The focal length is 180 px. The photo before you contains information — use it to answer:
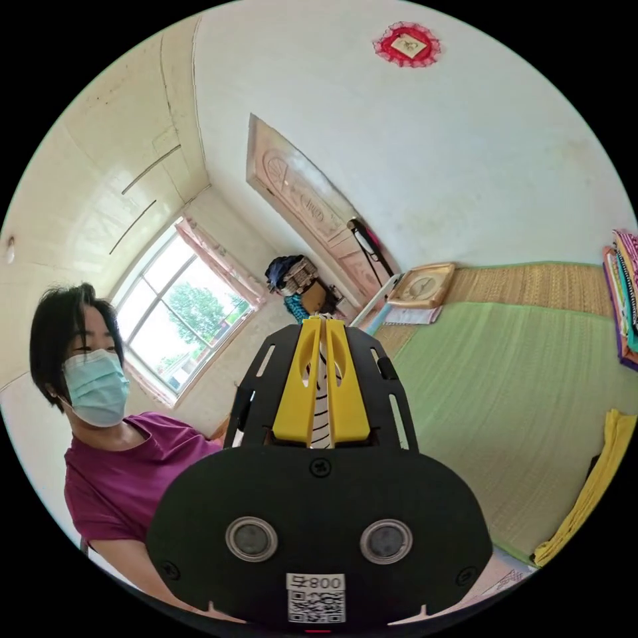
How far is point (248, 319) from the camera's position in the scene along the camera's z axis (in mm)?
3553

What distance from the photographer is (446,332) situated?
2.546 ft

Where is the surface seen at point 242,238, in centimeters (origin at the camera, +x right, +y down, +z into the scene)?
(-150.7, -162.8, 310.3)

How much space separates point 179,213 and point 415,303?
13.475 feet

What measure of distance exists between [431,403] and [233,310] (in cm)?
372.3

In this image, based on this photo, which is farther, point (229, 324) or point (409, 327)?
point (229, 324)

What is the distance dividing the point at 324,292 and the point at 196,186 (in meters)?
3.139

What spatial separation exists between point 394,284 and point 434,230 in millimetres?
512

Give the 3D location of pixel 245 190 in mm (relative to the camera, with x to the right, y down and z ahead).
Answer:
(-1110, -1956, 2146)

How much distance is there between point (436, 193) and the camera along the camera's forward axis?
709mm

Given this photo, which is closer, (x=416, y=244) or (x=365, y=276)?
(x=416, y=244)

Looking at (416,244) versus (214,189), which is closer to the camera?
(416,244)

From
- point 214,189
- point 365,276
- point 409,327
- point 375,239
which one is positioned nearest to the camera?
point 409,327

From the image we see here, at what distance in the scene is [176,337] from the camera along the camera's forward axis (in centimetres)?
310.8

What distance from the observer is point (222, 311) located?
11.328ft

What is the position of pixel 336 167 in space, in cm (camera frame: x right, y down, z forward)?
(10.4, -110.8, 102.3)

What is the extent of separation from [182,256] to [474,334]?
4.342 metres

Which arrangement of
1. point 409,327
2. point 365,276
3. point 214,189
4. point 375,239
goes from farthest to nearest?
1. point 214,189
2. point 365,276
3. point 375,239
4. point 409,327

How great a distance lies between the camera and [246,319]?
3.530 meters

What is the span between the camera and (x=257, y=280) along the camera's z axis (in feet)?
11.028

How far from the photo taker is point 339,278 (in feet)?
8.469

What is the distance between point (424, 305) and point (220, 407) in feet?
13.874

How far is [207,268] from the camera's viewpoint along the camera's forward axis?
316.8cm
